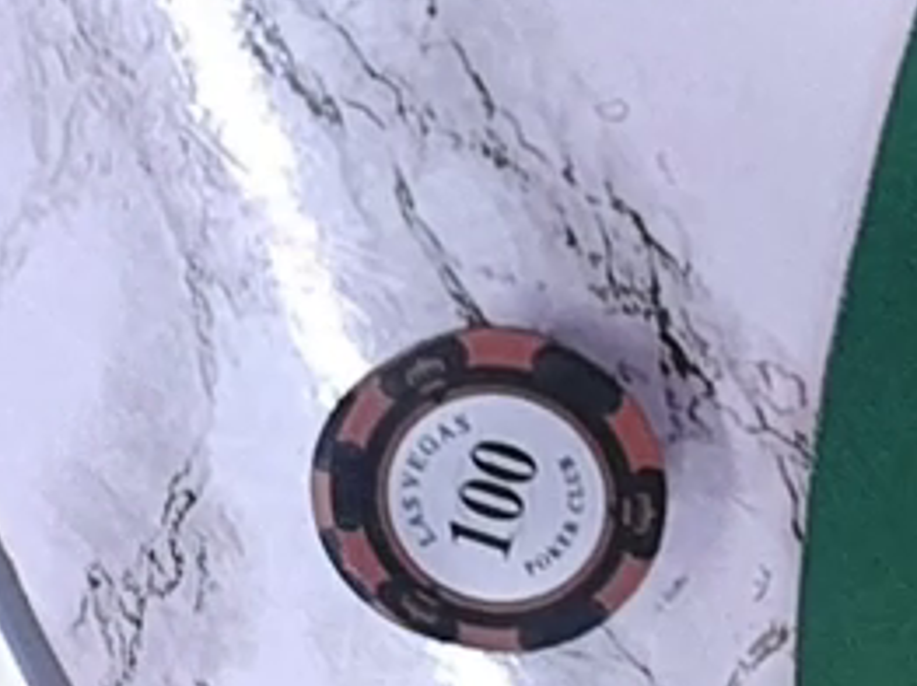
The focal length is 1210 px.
**Question:** gripper aperture needed for the chip at [488, 474]? No need to be exact.
**Answer:** About 4 cm, judging by the image.

**Question:** In this picture, how far from the camera is the chip at [488, 474]? No need to be exact.
**Answer:** Close to 14 cm.

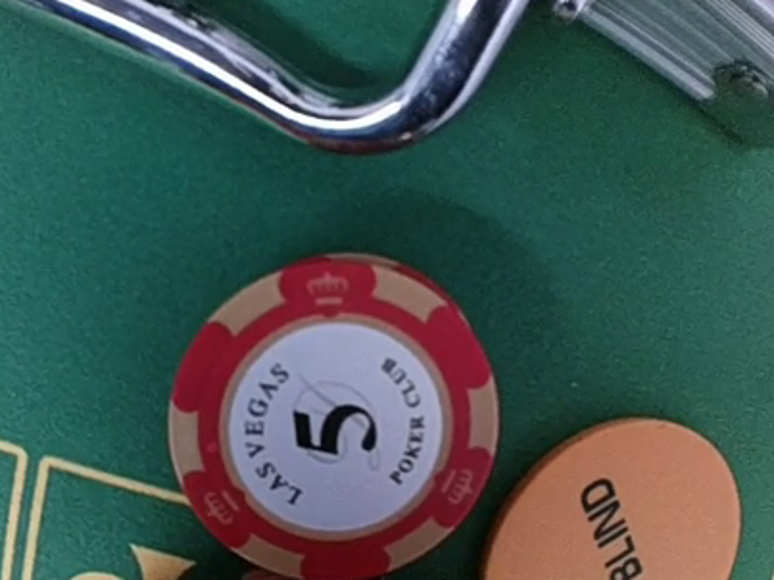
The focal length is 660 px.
**Question:** In this picture, how far from the camera is the chip at [337, 413]? No need to be exact.
**Answer:** Close to 8 cm.

